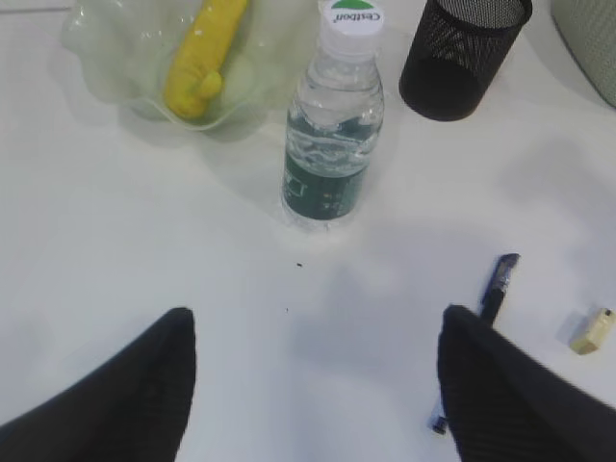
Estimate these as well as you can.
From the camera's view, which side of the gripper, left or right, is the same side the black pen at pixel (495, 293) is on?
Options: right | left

right

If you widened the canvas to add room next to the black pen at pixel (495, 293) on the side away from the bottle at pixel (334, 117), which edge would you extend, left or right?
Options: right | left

right

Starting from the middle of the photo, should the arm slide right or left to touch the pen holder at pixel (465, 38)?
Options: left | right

right

